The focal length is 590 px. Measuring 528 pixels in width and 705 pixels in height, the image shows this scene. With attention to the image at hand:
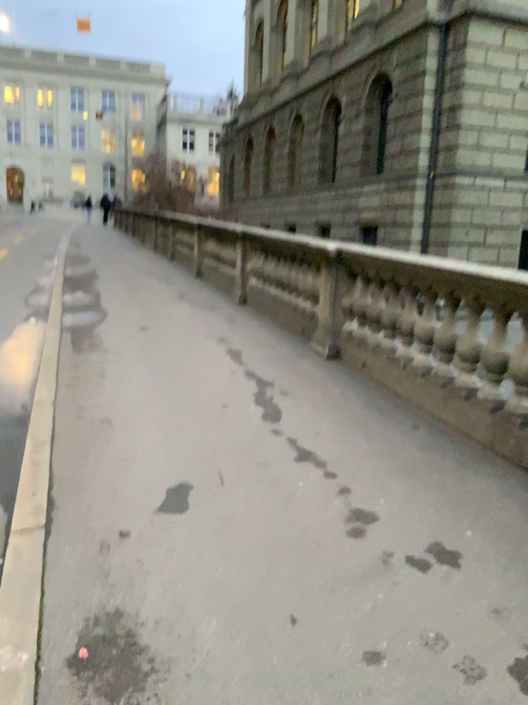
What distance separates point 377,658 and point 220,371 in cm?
303

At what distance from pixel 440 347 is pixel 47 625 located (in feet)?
10.0

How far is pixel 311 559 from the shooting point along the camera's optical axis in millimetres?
2523

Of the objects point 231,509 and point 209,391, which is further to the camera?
point 209,391

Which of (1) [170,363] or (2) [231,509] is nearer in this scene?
(2) [231,509]

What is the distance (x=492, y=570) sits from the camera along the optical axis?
2.44m

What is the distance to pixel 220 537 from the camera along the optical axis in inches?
106

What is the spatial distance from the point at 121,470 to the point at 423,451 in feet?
5.88

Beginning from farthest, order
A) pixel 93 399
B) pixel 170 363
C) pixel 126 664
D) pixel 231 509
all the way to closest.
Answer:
pixel 170 363 → pixel 93 399 → pixel 231 509 → pixel 126 664

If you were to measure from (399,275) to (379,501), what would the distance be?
7.48ft

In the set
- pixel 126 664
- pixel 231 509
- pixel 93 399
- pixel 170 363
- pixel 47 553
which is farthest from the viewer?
pixel 170 363

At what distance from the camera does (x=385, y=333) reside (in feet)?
15.8

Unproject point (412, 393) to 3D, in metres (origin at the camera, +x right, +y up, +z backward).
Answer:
(1.10, -0.36, -4.32)

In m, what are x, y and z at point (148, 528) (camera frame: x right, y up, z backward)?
(-0.53, -0.85, -2.72)

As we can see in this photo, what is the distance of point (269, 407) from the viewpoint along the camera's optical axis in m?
4.18

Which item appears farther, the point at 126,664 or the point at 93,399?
the point at 93,399

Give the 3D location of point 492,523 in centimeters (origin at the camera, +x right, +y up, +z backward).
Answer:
(110, -85, -280)

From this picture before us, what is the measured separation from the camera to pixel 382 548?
260 cm

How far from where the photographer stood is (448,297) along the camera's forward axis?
4.10 metres

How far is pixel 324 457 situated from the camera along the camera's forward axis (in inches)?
137

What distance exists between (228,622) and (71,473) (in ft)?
4.81

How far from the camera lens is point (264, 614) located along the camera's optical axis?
7.21 ft

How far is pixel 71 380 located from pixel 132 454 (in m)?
1.31
